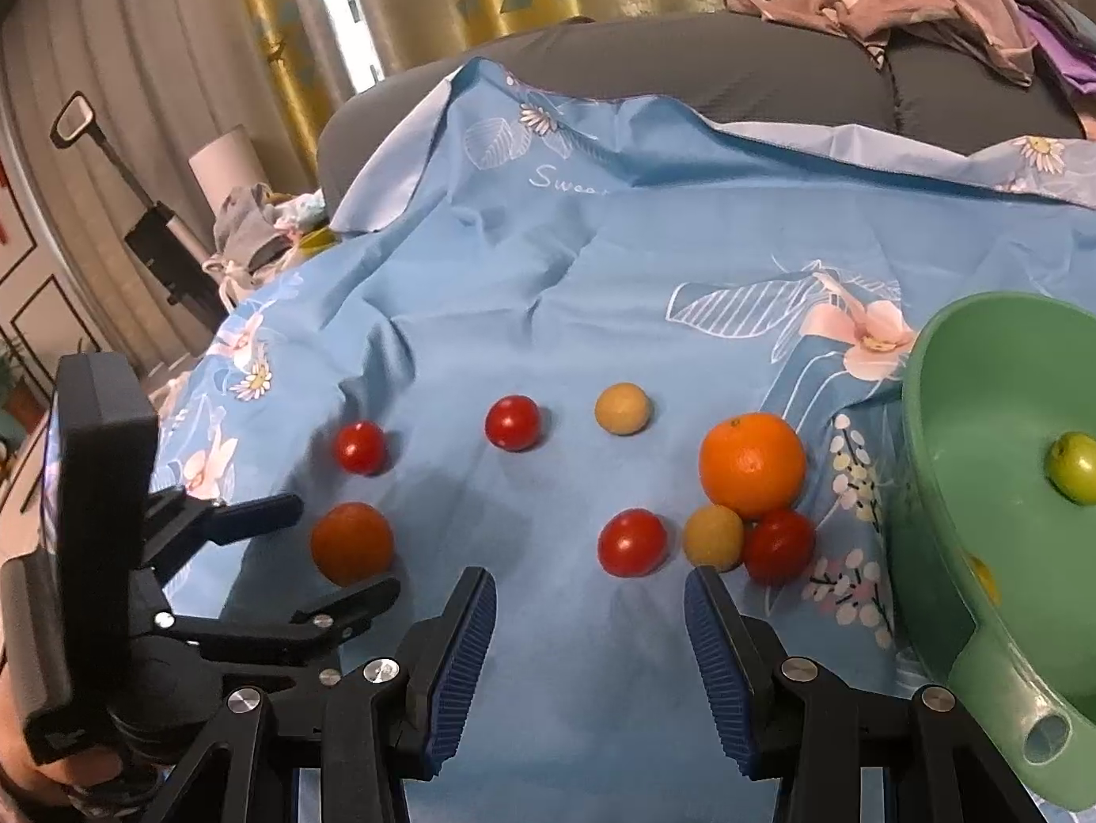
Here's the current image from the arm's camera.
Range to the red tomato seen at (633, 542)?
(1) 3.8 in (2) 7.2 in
2
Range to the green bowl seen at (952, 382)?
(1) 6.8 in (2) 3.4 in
1
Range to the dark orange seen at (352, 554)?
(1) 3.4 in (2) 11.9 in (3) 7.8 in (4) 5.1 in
3
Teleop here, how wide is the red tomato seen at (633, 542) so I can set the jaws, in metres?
0.028 m
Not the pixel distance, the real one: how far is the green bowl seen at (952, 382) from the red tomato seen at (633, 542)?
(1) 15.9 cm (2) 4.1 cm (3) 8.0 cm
1
